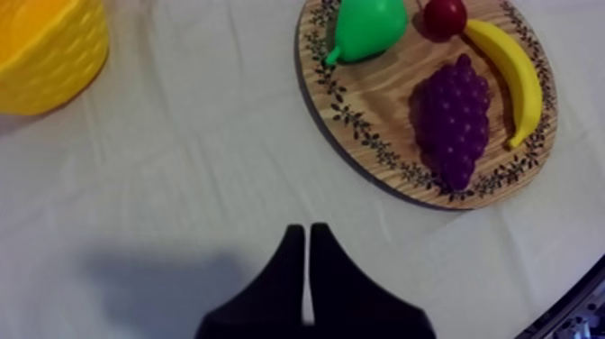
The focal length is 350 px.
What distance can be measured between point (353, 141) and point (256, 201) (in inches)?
4.06

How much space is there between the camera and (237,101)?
329mm

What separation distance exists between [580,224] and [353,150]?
1.011 ft

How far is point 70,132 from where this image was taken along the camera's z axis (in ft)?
1.01

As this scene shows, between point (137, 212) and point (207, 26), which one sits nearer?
point (137, 212)

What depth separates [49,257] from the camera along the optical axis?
0.28m

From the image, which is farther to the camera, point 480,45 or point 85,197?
point 480,45

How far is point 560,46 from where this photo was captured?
38.4 cm

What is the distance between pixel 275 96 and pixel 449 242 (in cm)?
22.2

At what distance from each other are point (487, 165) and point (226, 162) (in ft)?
0.86

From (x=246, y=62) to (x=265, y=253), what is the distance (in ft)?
0.62

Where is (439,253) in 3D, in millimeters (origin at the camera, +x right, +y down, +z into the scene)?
(132, 78, 308)

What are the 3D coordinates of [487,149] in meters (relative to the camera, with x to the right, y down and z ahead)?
(0.198, -0.024, 0.333)

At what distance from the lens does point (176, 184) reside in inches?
12.10

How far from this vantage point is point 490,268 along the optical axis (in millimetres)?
307

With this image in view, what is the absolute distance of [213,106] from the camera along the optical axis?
32.6 cm

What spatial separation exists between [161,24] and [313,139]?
0.714 ft

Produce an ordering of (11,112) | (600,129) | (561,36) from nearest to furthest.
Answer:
(11,112)
(600,129)
(561,36)

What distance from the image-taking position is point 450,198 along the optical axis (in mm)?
310

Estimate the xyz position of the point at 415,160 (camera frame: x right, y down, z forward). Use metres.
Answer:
(0.107, -0.010, 0.317)

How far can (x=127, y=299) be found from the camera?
11.02 inches

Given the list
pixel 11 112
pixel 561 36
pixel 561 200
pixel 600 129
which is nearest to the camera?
pixel 11 112
